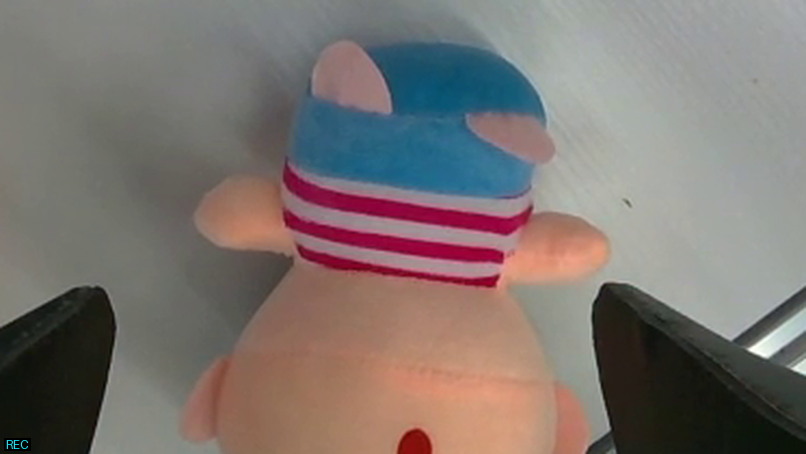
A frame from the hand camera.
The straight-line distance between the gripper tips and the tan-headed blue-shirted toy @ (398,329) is 0.108 m.
